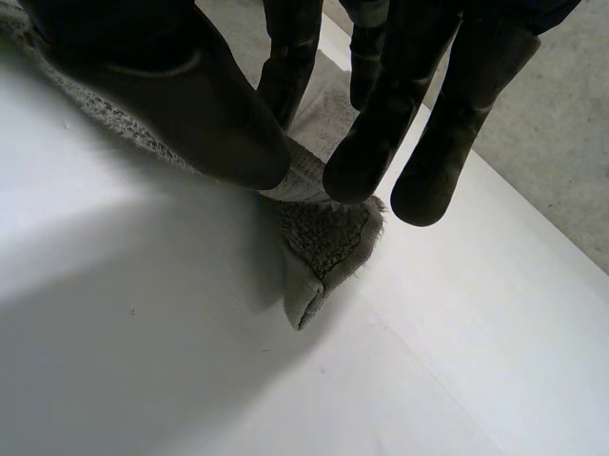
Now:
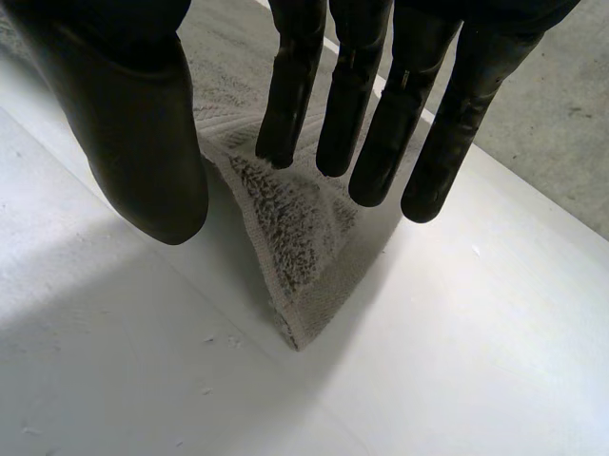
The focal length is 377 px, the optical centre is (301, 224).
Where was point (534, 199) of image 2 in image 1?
[564, 246]
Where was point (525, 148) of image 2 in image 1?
[561, 199]
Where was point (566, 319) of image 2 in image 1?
[585, 352]
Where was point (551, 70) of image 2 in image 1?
[595, 134]
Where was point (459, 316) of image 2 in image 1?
[507, 335]
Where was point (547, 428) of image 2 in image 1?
[567, 423]
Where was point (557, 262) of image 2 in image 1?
[580, 305]
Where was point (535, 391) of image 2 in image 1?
[559, 398]
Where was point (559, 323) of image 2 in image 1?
[580, 354]
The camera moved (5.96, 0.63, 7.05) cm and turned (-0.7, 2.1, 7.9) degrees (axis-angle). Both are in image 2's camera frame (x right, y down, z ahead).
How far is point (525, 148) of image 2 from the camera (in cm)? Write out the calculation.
Same point in image 1: (561, 199)
Lens distortion: small
Without the rotation = (561, 199) rotated by (0.7, -2.1, -7.9) degrees = (535, 161)
Shift in y = 161 - 148 = 13 px
Pixels from centre = 161 - 224 = -63 px
Depth = (focal length · move down - pixels from centre · move ahead) / shift = (377 · 0.63 - (-63) · 7.05) / 13 = (237.51 - (-444.15)) / 13 = 681.66 / 13 = 52.4 cm
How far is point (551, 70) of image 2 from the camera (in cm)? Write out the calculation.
Same point in image 1: (595, 134)
Lens distortion: small
Without the rotation = (595, 134) rotated by (0.7, -2.1, -7.9) degrees = (559, 94)
Shift in y = 94 - 70 = 24 px
Pixels from centre = 94 - 224 = -130 px
Depth = (focal length · move down - pixels from centre · move ahead) / shift = (377 · 0.63 - (-130) · 7.05) / 24 = (237.51 - (-916.5)) / 24 = 1154.01 / 24 = 48.1 cm
